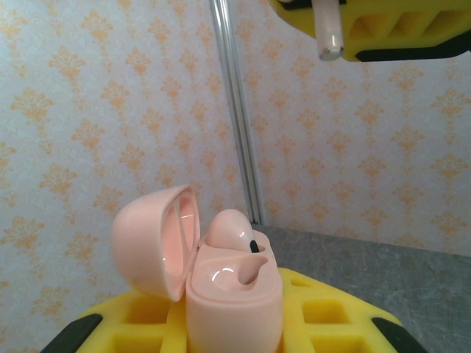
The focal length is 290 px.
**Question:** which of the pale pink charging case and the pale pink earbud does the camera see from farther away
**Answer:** the pale pink earbud

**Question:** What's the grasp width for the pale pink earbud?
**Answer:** 12 mm

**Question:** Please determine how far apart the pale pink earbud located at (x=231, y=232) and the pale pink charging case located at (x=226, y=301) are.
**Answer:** 27 mm

